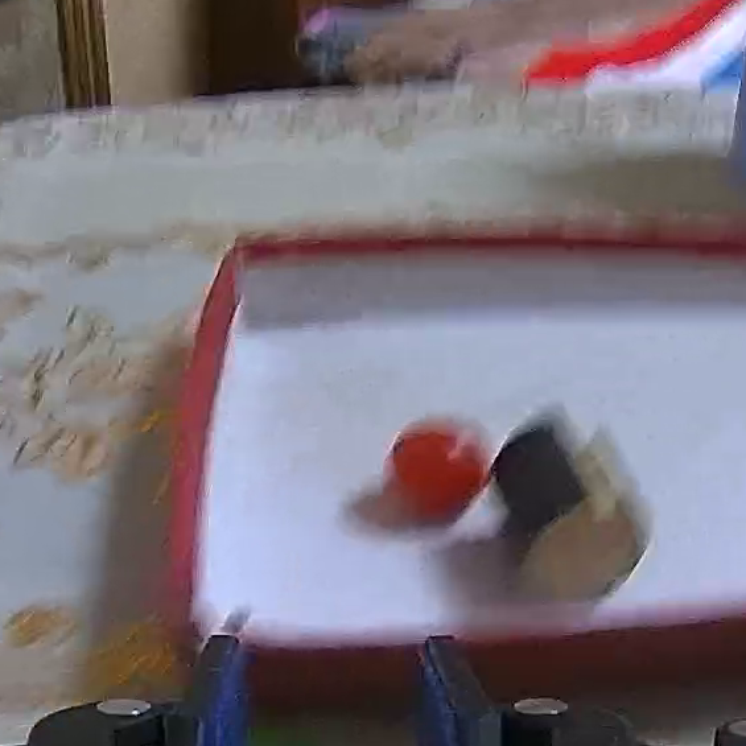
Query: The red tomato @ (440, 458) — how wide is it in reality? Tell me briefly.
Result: The red tomato @ (440, 458) is roughly 1.1in across.
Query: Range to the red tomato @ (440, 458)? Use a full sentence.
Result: The camera's distance to the red tomato @ (440, 458) comes out to 10.5in.
